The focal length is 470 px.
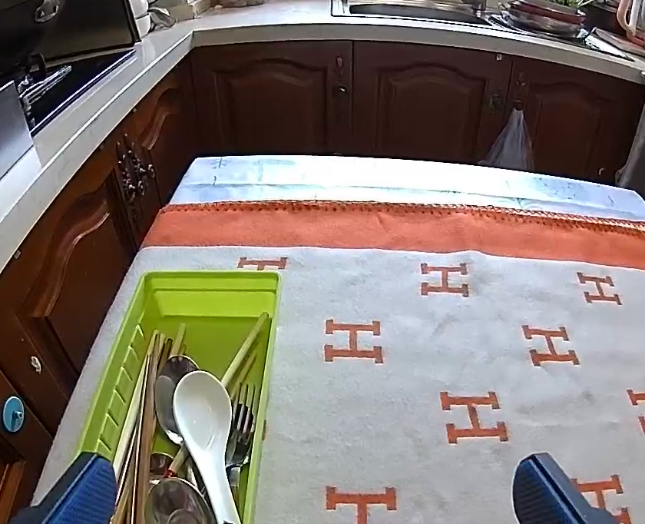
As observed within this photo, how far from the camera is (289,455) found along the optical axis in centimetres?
29.9

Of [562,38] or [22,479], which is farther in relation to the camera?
[562,38]

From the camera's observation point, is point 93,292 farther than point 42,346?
Yes

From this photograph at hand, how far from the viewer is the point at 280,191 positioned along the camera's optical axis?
0.562 metres

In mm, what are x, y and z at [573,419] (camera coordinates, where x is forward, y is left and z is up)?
(316, -198, -116)

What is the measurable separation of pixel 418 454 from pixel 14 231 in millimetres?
404

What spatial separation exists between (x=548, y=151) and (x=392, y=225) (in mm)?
805

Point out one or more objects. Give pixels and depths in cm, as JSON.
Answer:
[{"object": "white ceramic spoon", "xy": [203, 418], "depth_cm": 29.4}, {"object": "worktop", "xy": [411, 180], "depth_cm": 58.6}, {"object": "green utensil tray", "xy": [201, 295], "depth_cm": 38.6}, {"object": "fork", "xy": [240, 426], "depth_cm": 29.7}, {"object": "H-patterned cloth", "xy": [465, 341], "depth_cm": 37.8}]

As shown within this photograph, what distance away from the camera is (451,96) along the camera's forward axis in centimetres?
102.1

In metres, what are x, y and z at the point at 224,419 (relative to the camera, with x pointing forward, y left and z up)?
(0.300, 0.066, -0.105)

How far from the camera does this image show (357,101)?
3.408 feet

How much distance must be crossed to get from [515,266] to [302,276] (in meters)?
0.217

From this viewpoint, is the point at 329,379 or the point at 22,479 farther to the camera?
the point at 22,479

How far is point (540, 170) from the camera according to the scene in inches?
44.08

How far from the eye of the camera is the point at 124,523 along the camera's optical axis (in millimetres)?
245

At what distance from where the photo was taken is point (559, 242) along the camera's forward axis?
0.491m

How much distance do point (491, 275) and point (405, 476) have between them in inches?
9.11

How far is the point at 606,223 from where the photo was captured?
0.529 m
